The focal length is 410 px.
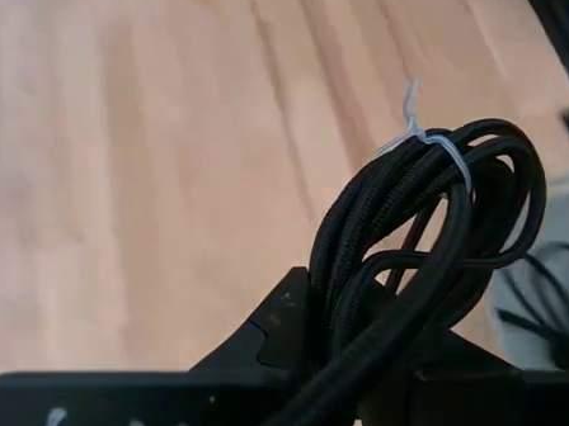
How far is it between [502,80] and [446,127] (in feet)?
0.203

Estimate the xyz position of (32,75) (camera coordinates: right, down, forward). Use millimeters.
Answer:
(-293, -160, 475)

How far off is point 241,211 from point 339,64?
167 millimetres

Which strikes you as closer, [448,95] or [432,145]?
[432,145]

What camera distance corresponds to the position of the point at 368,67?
38.1 centimetres

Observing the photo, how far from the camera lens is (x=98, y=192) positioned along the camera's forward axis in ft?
1.356

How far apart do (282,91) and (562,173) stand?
0.246 metres

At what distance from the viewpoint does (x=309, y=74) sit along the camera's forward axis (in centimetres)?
39.4

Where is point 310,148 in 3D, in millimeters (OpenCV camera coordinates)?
(24, -58, 373)

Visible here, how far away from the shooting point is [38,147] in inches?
17.54

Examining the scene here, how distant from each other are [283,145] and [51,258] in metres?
0.256

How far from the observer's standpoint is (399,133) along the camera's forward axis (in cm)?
35.8

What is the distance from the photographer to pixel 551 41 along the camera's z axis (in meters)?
0.349

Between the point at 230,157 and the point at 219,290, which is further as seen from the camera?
the point at 230,157

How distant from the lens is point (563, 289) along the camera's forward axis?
29.8cm

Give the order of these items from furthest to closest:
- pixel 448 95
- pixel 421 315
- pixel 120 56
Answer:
pixel 120 56, pixel 448 95, pixel 421 315

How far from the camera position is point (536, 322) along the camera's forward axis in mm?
296
